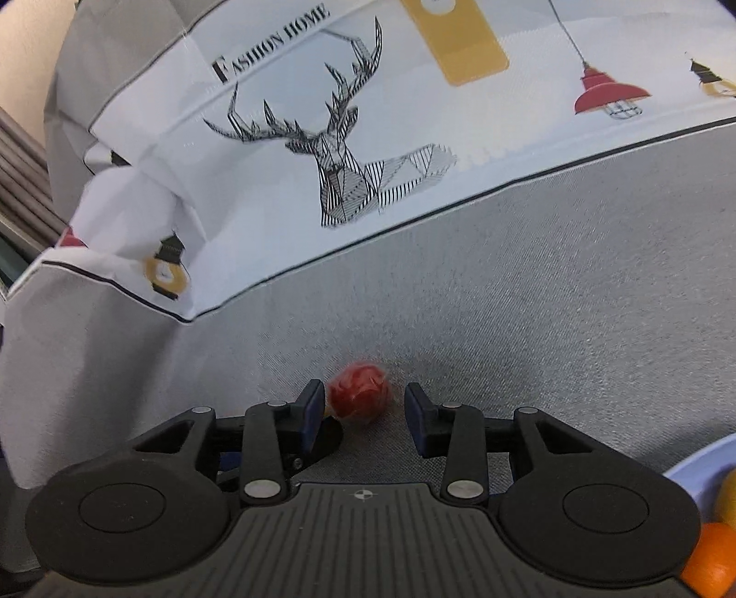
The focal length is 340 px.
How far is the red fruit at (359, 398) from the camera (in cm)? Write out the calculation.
Actual size ≈ 3.1 cm
Edge pixels: (359, 362), (359, 421)
Size in pixels = 421 − 362 = 59 px
Distance = focal length × actual size ÷ size in pixels = 340 × 3.1 ÷ 59 = 17.9 cm
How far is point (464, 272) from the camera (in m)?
0.193
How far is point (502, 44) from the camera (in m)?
0.216
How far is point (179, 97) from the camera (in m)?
0.269
